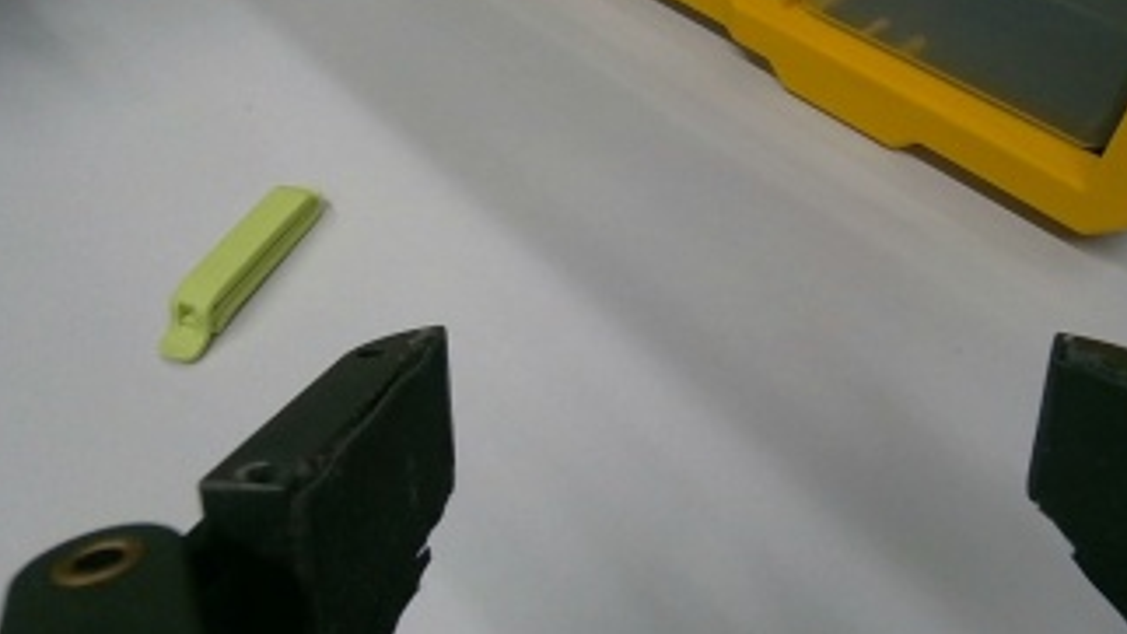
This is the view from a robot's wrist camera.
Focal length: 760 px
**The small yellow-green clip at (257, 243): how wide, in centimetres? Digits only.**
1.7

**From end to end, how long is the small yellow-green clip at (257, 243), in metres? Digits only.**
0.064

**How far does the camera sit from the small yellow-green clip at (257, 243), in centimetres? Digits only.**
23.1

